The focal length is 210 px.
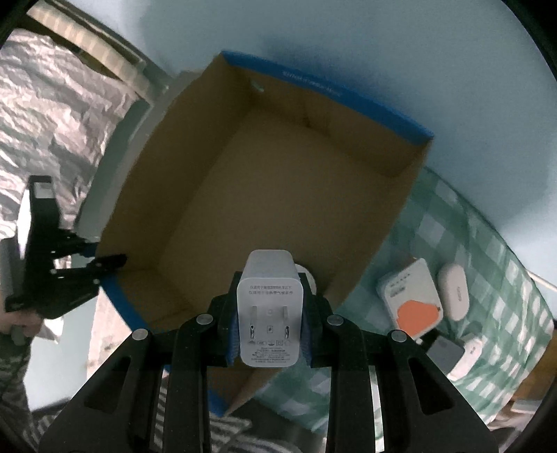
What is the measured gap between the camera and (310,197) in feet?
0.808

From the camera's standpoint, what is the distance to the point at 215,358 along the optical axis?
0.064 metres

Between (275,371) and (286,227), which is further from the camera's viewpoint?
(286,227)

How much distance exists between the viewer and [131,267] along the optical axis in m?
0.252

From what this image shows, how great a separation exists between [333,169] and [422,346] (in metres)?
0.255

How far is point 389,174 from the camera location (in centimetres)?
21.4

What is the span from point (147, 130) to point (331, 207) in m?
0.359

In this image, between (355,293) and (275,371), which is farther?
(355,293)

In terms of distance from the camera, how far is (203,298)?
0.887 feet

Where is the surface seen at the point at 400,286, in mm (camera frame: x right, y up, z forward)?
(139, -65, 192)

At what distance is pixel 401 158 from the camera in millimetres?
170

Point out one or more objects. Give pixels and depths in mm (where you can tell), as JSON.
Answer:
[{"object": "open cardboard box", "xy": [279, 181], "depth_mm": 257}, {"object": "white charger", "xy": [269, 310], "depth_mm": 85}, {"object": "checked cloth", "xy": [505, 279]}, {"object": "white oval case", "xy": [453, 291]}]

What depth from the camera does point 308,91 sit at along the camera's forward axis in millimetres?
170

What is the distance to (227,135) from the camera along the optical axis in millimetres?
275

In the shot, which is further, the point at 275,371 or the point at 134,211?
the point at 134,211

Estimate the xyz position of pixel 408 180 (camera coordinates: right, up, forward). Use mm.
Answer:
(108, 36, 139)

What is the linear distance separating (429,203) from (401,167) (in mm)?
75

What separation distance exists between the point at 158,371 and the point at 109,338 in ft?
4.741
